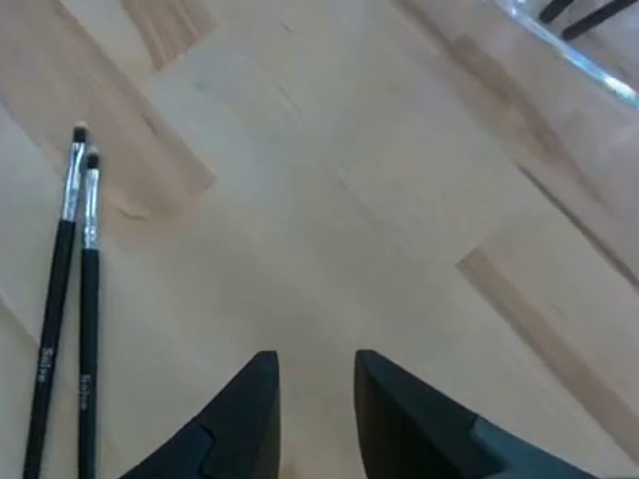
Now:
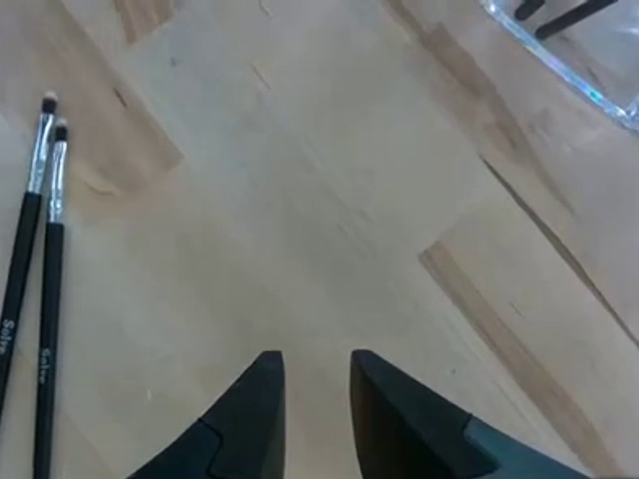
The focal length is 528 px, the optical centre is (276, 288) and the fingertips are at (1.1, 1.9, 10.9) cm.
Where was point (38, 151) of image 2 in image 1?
[70, 180]
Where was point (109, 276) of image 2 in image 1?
[145, 299]
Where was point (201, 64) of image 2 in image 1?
[229, 86]
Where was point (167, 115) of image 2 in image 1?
[196, 138]
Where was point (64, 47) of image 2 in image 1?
[91, 76]
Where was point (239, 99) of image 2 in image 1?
[268, 120]
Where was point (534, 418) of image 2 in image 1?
[583, 420]
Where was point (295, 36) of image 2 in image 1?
[321, 55]
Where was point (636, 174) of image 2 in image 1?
out of view
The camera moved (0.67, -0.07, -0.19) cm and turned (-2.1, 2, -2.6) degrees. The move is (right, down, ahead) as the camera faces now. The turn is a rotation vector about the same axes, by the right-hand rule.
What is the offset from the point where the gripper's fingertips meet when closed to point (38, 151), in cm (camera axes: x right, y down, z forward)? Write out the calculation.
Same point in image 1: (70, 180)
Lens distortion: small, but the parallax is too slight for a reliable depth
Estimated depth ≈ 19.1 cm
Right of the camera = (x − centre x) × depth ÷ focal length = (38 − 276) × 19.1 ÷ 528 = -8.6 cm
Down from the camera = (y − centre y) × depth ÷ focal length = (151 − 288) × 19.1 ÷ 528 = -5.0 cm
Offset = (right, down, depth) − fingertips = (-8.6, -5.0, 19.1) − (1.1, 1.9, 10.9) = (-9.7, -6.9, 8.2) cm
Between the fingers? no
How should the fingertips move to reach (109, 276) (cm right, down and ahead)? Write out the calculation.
Same point in image 1: (145, 299)
Lens distortion: small, but the parallax is too slight for a reliable depth
Estimated depth ≈ 18.7 cm
Right of the camera = (x − centre x) × depth ÷ focal length = (109 − 276) × 18.7 ÷ 528 = -5.9 cm
Down from the camera = (y − centre y) × depth ÷ focal length = (276 − 288) × 18.7 ÷ 528 = -0.4 cm
Offset = (right, down, depth) − fingertips = (-5.9, -0.4, 18.7) − (1.1, 1.9, 10.9) = (-7.0, -2.3, 7.8) cm
Between the fingers? no
